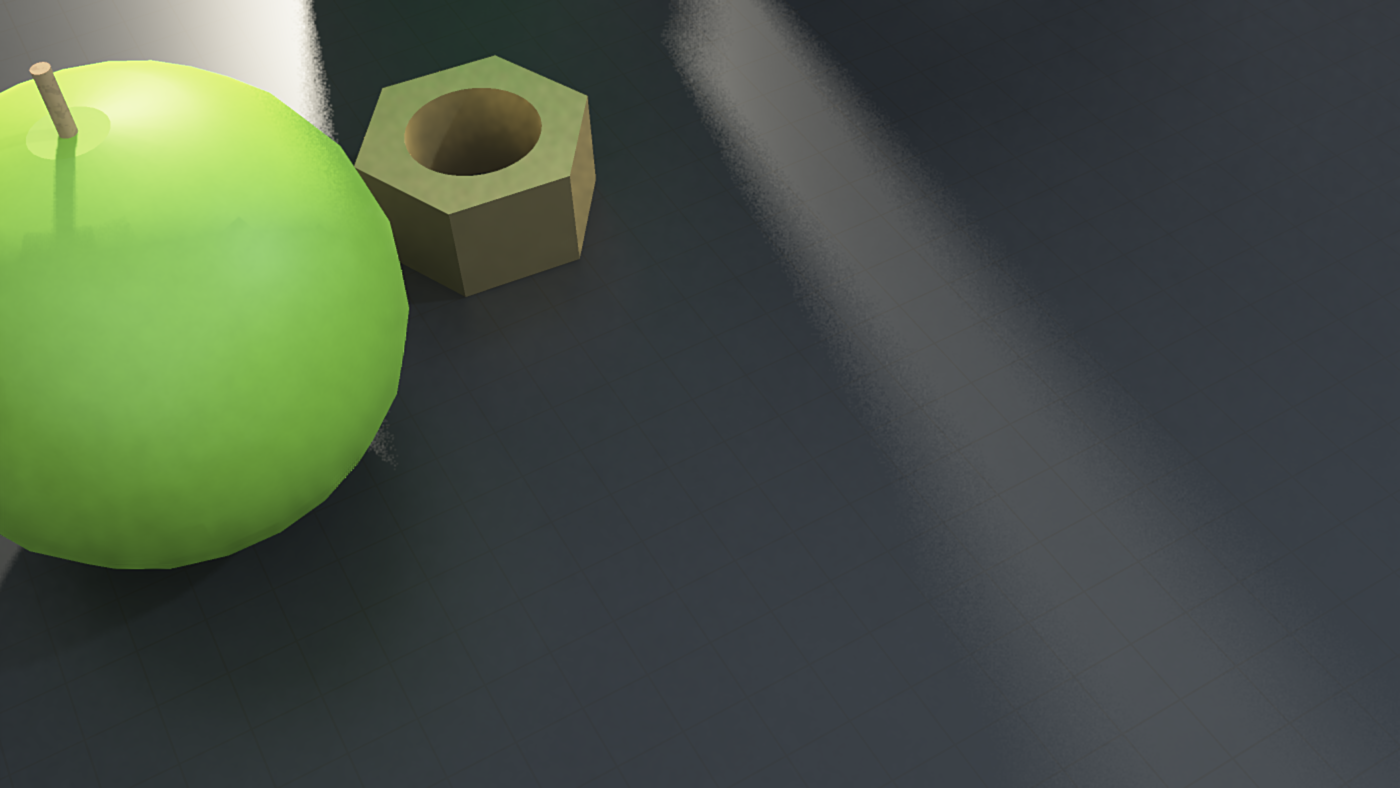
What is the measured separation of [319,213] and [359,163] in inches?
2.51

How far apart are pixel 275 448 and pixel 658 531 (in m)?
0.063

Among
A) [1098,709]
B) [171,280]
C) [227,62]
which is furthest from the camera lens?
[227,62]

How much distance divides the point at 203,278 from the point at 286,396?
19mm

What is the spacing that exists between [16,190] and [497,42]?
0.146 m

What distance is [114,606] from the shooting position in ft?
0.739

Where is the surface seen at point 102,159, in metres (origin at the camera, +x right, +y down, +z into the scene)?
(-0.076, -0.030, 0.188)

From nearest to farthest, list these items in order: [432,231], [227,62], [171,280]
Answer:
[171,280] → [432,231] → [227,62]

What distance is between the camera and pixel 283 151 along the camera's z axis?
0.658ft

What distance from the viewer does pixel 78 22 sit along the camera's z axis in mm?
325

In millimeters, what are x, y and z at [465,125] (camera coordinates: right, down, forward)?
(-44, -51, 279)

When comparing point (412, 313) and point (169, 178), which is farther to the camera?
point (412, 313)

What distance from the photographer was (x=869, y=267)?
10.60 inches

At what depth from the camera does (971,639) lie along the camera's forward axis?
21.8 centimetres

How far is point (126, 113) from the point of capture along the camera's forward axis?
19.4 centimetres

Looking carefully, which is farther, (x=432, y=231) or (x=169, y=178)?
(x=432, y=231)

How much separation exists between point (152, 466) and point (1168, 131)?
203 mm

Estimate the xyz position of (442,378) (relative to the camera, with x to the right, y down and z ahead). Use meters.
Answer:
(-0.044, -0.003, 0.254)

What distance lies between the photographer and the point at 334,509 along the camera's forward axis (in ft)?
0.775

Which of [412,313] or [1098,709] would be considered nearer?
[1098,709]

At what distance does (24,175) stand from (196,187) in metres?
0.021

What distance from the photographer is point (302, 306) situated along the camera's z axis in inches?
7.65

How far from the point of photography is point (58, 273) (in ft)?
0.595
